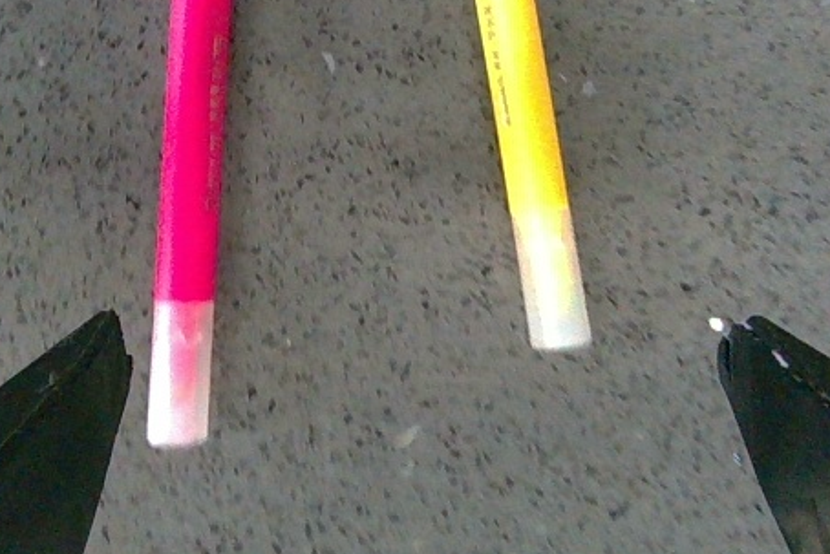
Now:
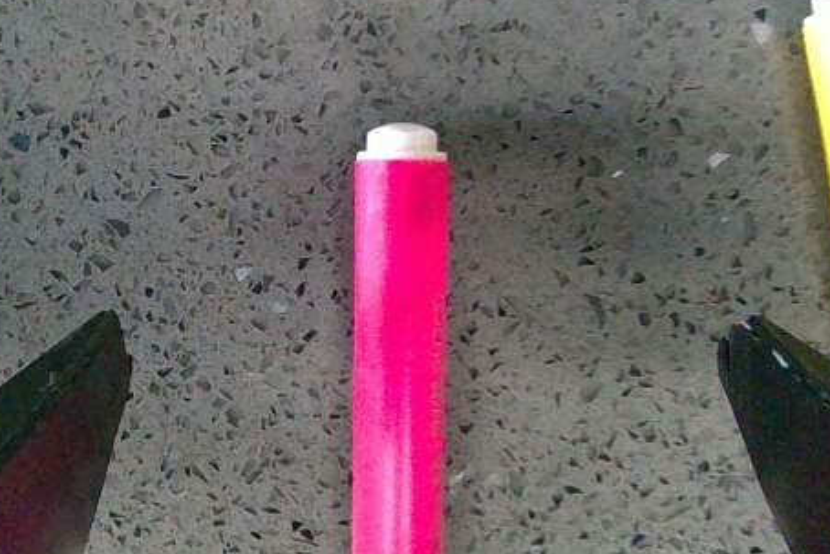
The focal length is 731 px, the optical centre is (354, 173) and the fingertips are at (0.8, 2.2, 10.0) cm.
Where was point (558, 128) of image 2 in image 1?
out of view
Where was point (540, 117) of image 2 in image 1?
out of view
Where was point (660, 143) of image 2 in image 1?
out of view
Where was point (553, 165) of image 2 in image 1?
out of view
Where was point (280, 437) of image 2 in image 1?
[121, 141]
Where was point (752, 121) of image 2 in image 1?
out of view
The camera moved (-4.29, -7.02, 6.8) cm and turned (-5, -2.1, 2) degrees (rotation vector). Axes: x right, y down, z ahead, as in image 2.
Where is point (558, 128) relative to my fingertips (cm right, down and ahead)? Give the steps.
Same point in image 1: out of view, so can't triangulate
Estimated depth ≈ 12.6 cm
Right of the camera = (x - centre x) * depth / focal length = (558 - 354) * 12.6 / 731 = 3.5 cm
Down from the camera = (y - centre y) * depth / focal length = (128 - 173) * 12.6 / 731 = -0.8 cm
From the fingertips = (right, down, depth) - fingertips = (3.5, -0.8, 12.6) - (0.8, 2.2, 10.0) = (2.7, -3.0, 2.6) cm
Between the fingers? no
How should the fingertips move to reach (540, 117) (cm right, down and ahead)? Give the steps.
Same point in image 1: out of view, so can't triangulate
Estimated depth ≈ 12.6 cm
Right of the camera = (x - centre x) * depth / focal length = (540 - 354) * 12.6 / 731 = 3.2 cm
Down from the camera = (y - centre y) * depth / focal length = (117 - 173) * 12.6 / 731 = -1.0 cm
From the fingertips = (right, down, depth) - fingertips = (3.2, -1.0, 12.6) - (0.8, 2.2, 10.0) = (2.4, -3.2, 2.6) cm
Between the fingers? no
